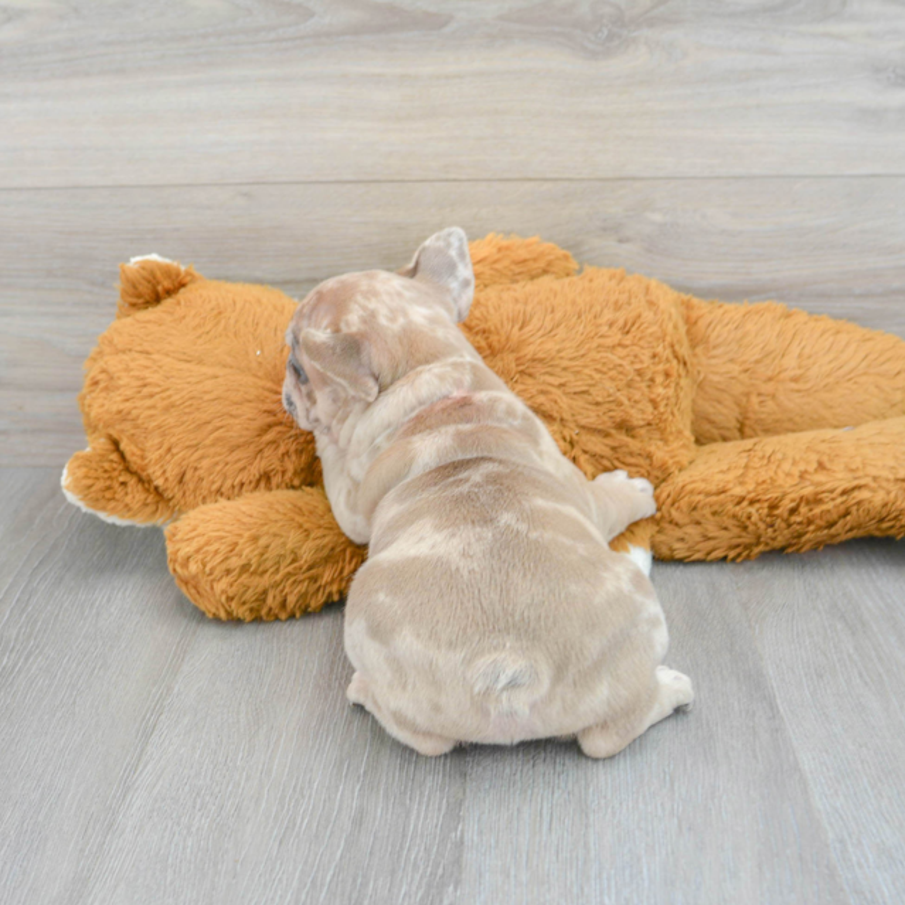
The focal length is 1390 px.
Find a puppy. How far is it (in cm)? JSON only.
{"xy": [470, 530], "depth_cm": 59.8}
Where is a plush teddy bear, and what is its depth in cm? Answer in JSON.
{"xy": [592, 384], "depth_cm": 72.2}
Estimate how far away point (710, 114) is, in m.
0.75
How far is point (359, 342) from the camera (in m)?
0.64
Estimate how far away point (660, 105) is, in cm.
74.8
